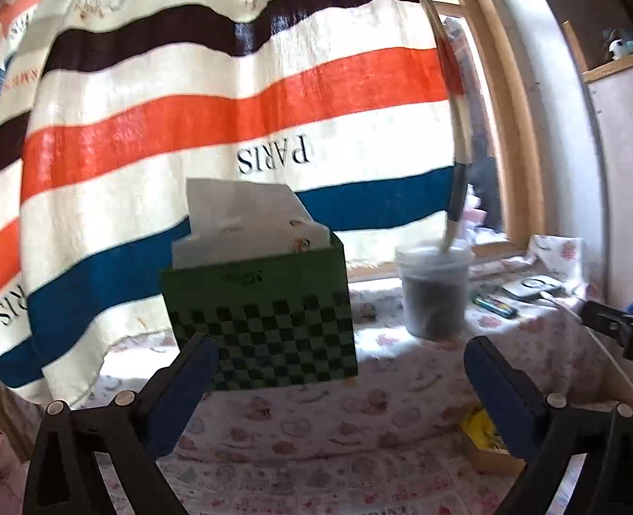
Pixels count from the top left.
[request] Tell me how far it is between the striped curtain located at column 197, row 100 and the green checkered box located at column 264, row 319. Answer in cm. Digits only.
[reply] 25.8
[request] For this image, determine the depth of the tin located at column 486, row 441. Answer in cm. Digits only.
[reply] 24.6
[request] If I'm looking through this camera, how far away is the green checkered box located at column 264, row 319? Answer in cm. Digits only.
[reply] 25.5
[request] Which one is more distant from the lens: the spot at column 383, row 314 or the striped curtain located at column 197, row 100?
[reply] spot at column 383, row 314
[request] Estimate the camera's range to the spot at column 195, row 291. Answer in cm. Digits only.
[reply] 24.7
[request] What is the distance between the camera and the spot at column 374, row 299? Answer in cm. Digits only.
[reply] 40.0
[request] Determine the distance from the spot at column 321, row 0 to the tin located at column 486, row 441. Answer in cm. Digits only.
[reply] 56.7
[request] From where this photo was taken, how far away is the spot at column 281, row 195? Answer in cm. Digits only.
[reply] 29.7
